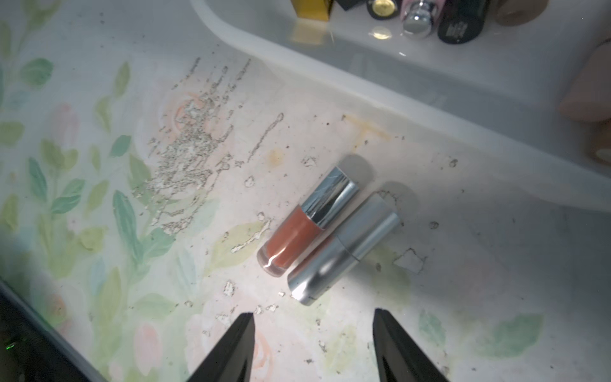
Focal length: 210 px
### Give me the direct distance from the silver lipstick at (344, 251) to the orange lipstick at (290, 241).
0.032 m

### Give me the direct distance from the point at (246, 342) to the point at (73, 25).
0.303 m

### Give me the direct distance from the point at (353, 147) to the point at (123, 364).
0.266 m

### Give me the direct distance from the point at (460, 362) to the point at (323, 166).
0.137 m

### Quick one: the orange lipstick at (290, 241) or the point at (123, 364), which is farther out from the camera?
The point at (123, 364)

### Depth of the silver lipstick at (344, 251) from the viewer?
0.122 m

